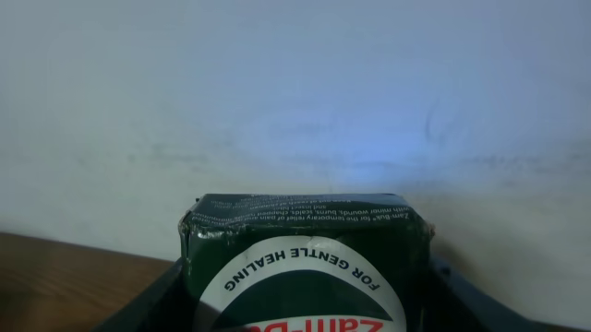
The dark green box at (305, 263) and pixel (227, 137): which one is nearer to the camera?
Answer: The dark green box at (305, 263)
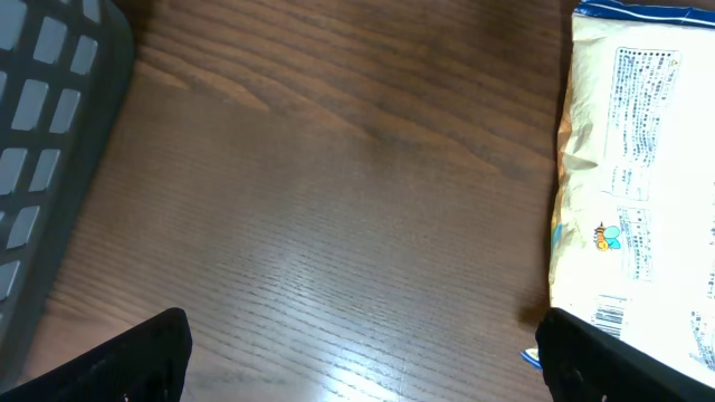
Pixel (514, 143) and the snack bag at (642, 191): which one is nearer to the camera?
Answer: The snack bag at (642, 191)
